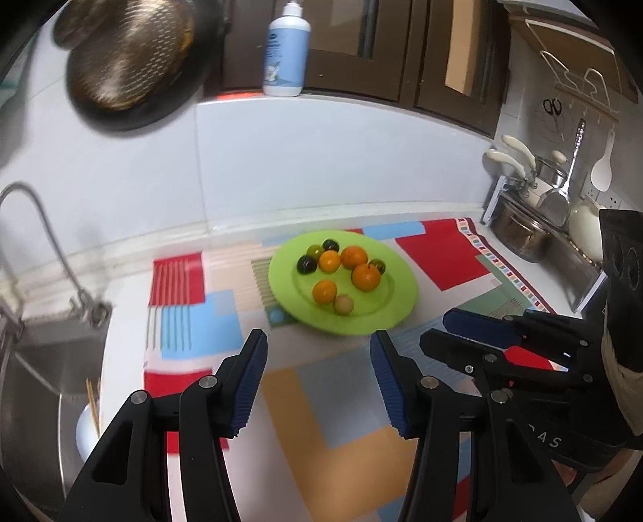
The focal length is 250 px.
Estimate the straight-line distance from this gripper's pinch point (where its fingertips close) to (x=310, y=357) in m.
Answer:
0.155

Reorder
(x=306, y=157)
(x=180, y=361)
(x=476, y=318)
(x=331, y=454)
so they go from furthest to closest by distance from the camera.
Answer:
(x=306, y=157) → (x=180, y=361) → (x=331, y=454) → (x=476, y=318)

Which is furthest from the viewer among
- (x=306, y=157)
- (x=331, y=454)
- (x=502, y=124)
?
(x=502, y=124)

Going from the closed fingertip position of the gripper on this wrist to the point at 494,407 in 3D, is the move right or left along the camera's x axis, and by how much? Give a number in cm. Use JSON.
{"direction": "right", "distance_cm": 5.6}

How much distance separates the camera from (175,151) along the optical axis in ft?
0.879

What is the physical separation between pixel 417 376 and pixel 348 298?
231 millimetres

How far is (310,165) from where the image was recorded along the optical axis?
0.365m

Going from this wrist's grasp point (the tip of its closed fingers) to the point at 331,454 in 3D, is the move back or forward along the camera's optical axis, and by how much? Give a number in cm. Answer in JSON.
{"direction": "forward", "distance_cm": 5.8}

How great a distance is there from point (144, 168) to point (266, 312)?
272 mm

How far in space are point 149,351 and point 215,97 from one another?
34.8 centimetres

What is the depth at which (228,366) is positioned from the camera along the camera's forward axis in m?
0.088

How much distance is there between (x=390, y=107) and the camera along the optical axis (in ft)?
1.218

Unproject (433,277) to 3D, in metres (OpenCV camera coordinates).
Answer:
(0.201, 0.008, 0.402)

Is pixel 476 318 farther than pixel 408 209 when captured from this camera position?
No

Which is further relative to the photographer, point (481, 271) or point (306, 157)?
point (481, 271)

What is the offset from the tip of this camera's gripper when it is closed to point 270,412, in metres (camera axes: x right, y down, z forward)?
(-0.048, 0.106, 0.086)

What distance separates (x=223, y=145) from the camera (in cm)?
29.2

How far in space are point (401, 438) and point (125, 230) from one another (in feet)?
1.552

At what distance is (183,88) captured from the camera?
0.200m

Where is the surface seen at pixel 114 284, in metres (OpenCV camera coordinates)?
(-0.348, 0.020, 0.314)

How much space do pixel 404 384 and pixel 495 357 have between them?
6.3cm

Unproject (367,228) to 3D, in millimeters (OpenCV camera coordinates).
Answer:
(95, -86, 466)

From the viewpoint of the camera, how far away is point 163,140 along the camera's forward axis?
24.9 centimetres

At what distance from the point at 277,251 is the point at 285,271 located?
40 millimetres

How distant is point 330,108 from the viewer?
30.9cm

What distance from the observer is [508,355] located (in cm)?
28.1

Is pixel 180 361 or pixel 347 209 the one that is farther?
pixel 347 209
